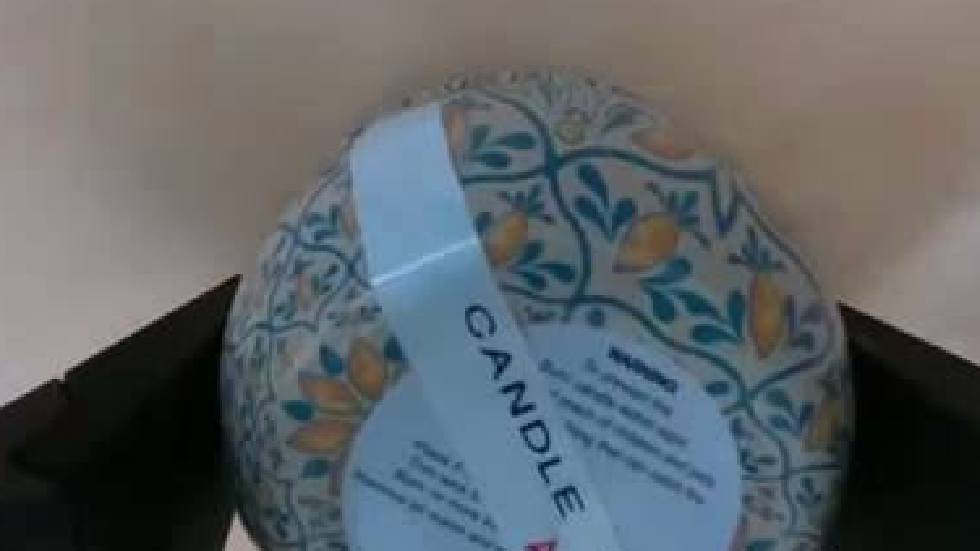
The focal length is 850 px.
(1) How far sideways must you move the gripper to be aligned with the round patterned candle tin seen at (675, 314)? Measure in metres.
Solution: 0.010 metres right
